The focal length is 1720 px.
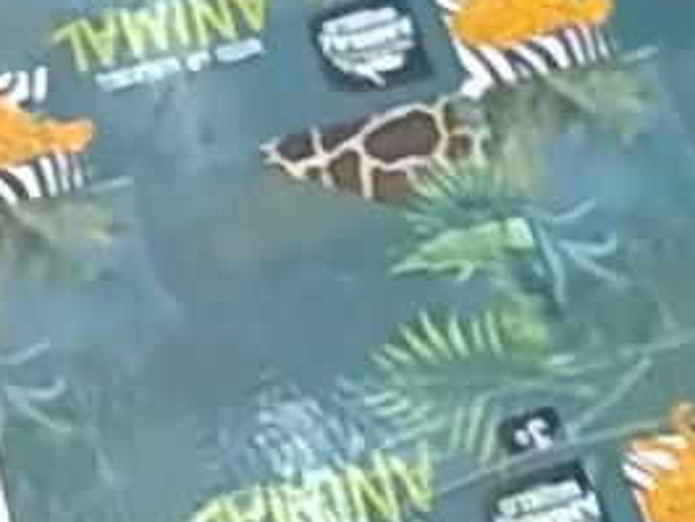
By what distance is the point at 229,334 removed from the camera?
424mm

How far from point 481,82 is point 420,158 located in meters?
0.03

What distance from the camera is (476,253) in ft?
1.44

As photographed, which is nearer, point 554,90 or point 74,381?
point 74,381

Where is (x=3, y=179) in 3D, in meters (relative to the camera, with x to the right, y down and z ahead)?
(-0.088, -0.021, 0.439)

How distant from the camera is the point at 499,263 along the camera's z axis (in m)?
0.44

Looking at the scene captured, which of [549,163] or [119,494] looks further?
[549,163]

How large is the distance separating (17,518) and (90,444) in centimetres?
2.5

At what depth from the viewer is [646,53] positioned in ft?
1.54

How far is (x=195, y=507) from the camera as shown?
1.323ft

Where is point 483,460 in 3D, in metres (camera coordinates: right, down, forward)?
(0.033, 0.048, 0.414)

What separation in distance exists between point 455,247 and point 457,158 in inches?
1.01

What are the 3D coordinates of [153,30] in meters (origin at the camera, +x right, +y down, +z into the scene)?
(-0.052, -0.062, 0.461)

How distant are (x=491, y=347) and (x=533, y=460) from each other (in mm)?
31

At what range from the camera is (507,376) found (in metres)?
0.42

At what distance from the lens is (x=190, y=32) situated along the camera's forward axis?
46.2 cm

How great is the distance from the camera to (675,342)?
431mm

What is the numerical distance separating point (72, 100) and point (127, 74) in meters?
0.02

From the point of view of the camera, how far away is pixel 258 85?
456mm

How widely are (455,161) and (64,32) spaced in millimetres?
109

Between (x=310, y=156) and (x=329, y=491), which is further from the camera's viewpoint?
(x=310, y=156)
